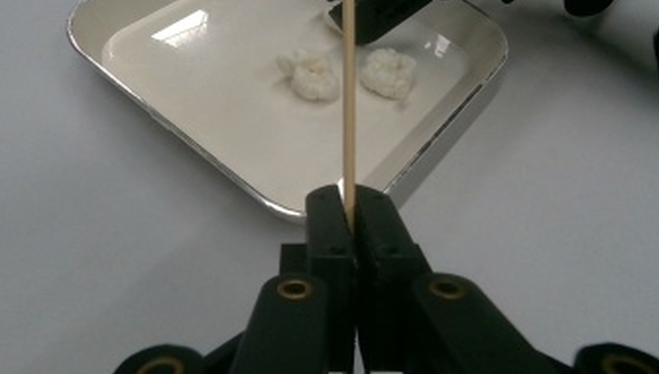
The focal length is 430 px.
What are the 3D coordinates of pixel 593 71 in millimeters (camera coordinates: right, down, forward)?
(134, -59, 229)

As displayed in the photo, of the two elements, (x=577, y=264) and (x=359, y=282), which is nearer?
(x=359, y=282)

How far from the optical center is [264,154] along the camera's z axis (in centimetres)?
16.5

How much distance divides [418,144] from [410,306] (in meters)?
0.119

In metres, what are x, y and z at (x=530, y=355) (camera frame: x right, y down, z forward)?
(0.024, 0.021, 0.053)

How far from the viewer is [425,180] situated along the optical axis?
0.567ft

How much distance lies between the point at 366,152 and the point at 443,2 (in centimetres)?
9.8

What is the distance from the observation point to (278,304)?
0.063 m

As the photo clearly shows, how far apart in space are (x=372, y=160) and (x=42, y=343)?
0.127m

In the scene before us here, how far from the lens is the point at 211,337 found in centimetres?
12.6

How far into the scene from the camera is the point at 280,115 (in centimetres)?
17.7

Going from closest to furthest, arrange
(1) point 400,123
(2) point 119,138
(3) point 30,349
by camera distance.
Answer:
(3) point 30,349, (2) point 119,138, (1) point 400,123

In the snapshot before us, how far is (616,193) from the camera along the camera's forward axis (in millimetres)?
185

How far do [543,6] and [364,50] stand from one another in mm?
124

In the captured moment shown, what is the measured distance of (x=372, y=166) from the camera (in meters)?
0.170

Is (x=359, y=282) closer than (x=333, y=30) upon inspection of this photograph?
Yes

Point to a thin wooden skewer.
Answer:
(349,79)

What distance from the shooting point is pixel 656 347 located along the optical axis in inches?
5.86
